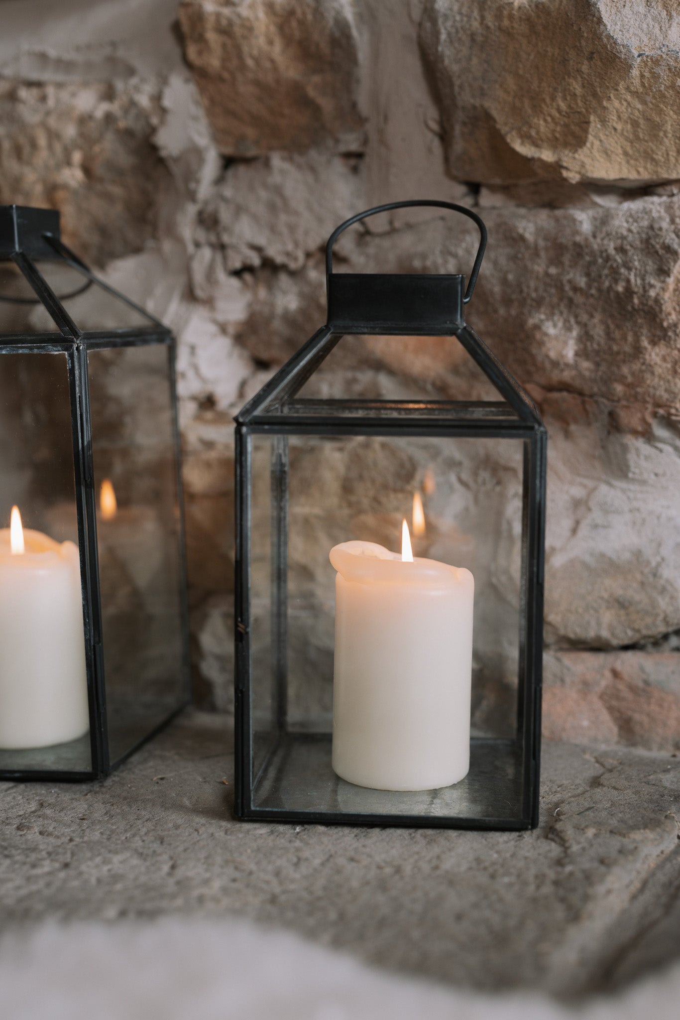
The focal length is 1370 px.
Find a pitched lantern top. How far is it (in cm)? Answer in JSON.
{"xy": [393, 319], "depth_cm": 62.6}
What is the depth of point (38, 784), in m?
0.684
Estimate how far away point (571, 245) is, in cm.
70.4
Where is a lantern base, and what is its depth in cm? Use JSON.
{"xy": [356, 805], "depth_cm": 64.2}
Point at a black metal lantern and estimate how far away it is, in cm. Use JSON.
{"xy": [389, 609], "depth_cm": 64.0}
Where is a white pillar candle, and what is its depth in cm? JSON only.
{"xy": [401, 669], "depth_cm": 64.3}
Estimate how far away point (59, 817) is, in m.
0.648
